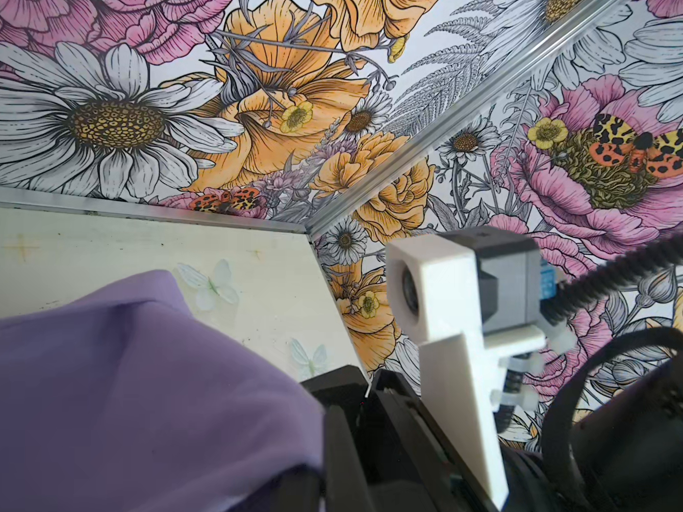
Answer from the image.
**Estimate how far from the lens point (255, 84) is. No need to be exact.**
The range from the camera to point (255, 84) is 45 centimeters.

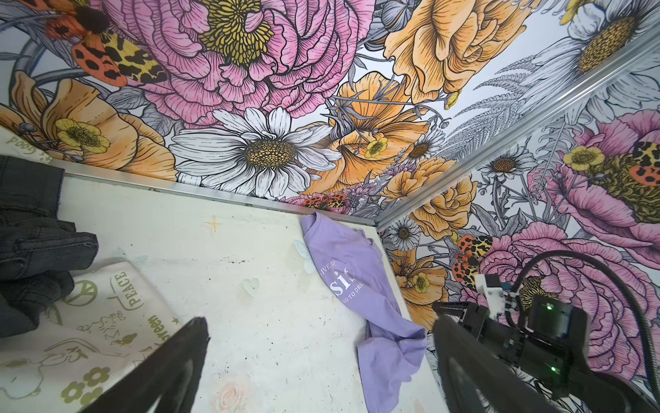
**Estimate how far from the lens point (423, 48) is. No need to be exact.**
The range from the camera to point (423, 48) is 39 centimeters.

